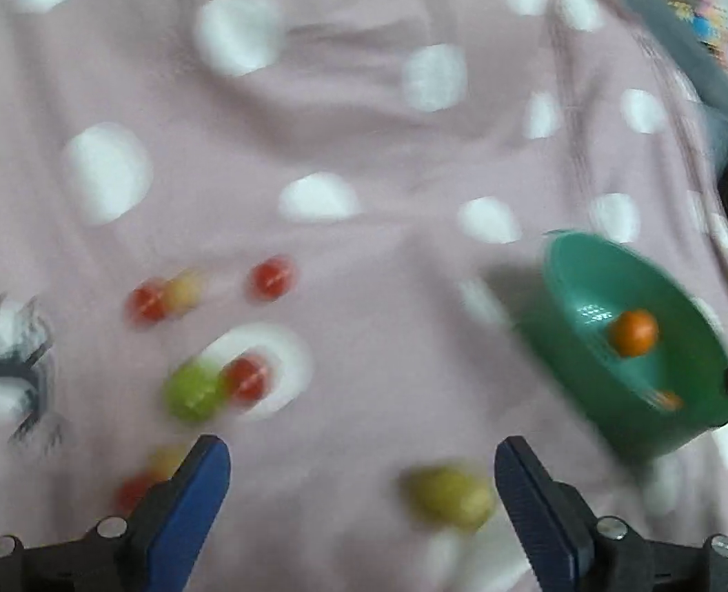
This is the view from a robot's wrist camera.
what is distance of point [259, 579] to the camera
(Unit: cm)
~16.1 cm
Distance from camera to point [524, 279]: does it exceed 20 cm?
yes
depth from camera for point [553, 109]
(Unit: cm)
~49.7 cm
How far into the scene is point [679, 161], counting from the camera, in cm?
~48.8 cm
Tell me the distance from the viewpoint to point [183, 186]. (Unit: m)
~0.300 m
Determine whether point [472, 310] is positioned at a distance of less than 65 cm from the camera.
yes
